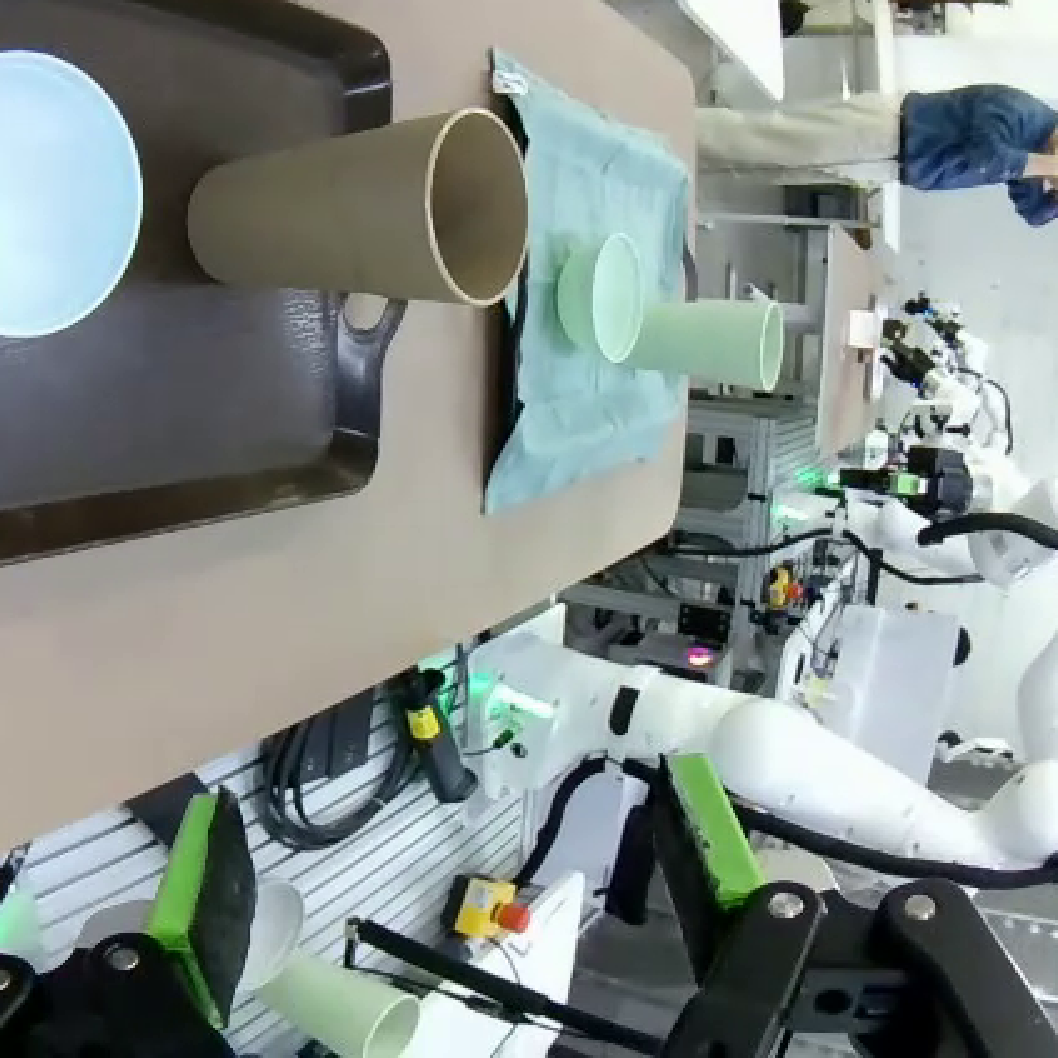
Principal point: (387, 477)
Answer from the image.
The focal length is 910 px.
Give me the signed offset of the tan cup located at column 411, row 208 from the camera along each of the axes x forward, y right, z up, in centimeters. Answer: 37.1, 0.7, 11.3
